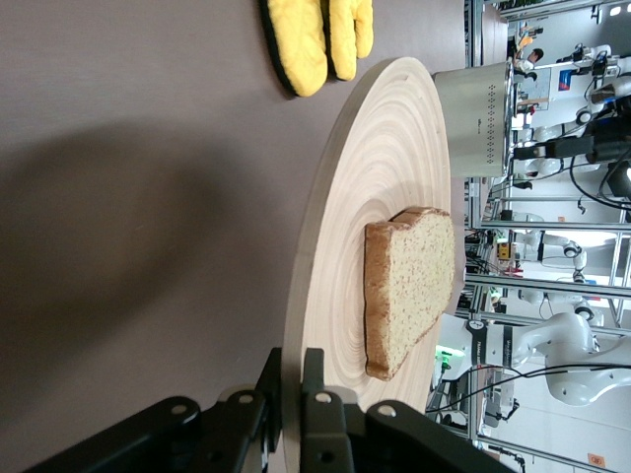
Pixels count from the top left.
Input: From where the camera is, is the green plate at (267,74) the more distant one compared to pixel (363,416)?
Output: not visible
Input: Give the pixel coordinates of the bread.
Output: (409,291)
Input: How far from the camera would you say pixel (436,105) is?
Output: 275 millimeters
Input: Quick one: depth of the plate at (370,207)?
Output: 250 millimeters
